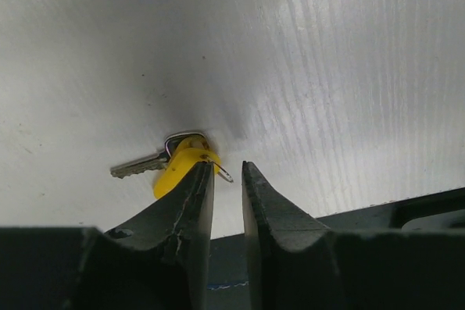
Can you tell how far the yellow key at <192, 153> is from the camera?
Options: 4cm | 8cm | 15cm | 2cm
15cm

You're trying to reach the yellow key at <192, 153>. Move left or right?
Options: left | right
left

